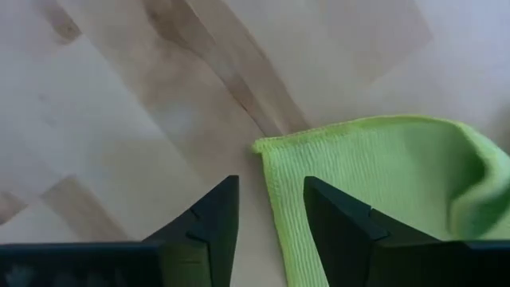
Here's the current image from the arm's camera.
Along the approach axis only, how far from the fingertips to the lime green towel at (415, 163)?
approx. 2.0 centimetres

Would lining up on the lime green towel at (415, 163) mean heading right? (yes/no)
yes

